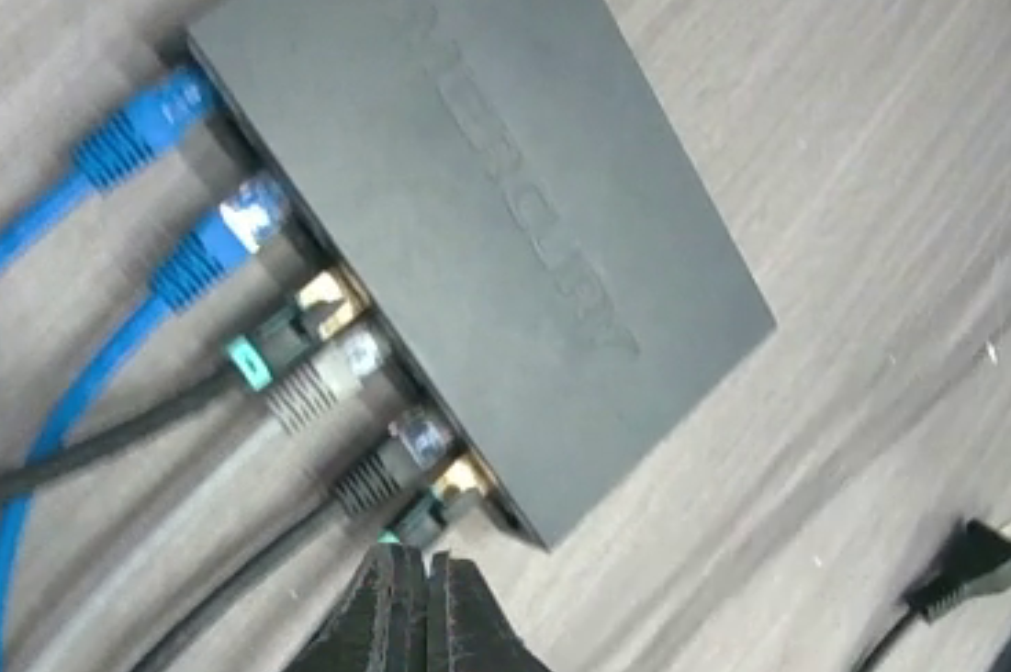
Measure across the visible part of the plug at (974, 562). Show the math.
True size ≈ 2.5 cm
Edge pixels: (962, 528), (985, 593)
Apparent size = sqrt((985 - 962)^2 + (593 - 528)^2) = 69 px
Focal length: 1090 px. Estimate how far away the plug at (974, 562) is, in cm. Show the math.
Distance from the camera = focal length * true size / apparent size = 1090 * 2.5 / 69 = 39.5 cm
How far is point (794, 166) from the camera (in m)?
0.35
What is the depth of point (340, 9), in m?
0.25
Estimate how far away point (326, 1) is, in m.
0.25
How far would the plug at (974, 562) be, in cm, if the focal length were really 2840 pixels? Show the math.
Distance from the camera = focal length * true size / apparent size = 2840 * 2.5 / 69 = 102.9 cm
